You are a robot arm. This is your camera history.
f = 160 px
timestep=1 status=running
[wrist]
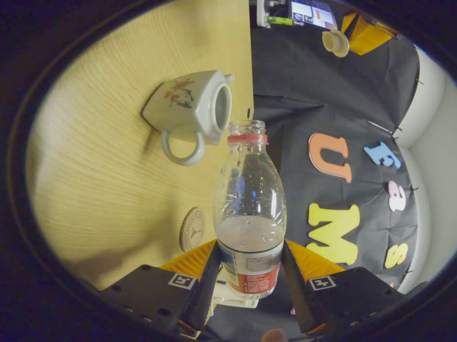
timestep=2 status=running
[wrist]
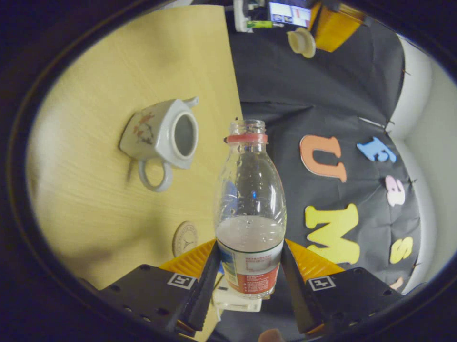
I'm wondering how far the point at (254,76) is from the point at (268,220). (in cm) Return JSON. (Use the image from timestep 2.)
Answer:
{"answer_cm": 90.8}
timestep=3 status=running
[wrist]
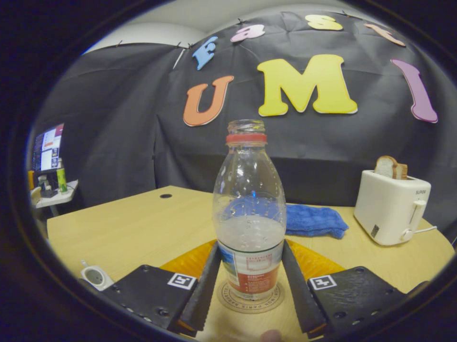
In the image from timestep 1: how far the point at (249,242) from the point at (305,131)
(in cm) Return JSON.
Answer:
{"answer_cm": 89.1}
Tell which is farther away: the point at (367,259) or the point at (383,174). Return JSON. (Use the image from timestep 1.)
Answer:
{"answer": "point at (383,174)"}
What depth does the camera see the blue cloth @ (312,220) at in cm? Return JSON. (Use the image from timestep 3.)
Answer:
{"answer_cm": 33.0}
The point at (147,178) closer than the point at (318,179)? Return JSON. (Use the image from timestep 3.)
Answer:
{"answer": false}
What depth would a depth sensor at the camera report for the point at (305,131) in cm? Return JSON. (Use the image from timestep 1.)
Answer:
{"answer_cm": 80.1}
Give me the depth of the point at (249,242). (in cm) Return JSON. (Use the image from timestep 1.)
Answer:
{"answer_cm": 10.0}
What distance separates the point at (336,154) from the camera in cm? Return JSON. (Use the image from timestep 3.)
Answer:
{"answer_cm": 36.5}
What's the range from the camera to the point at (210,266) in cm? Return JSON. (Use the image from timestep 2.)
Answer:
{"answer_cm": 9.1}
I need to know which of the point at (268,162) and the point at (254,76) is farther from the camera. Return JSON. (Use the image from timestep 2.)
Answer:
{"answer": "point at (254,76)"}
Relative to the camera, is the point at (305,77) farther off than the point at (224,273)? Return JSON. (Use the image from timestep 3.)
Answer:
{"answer": true}
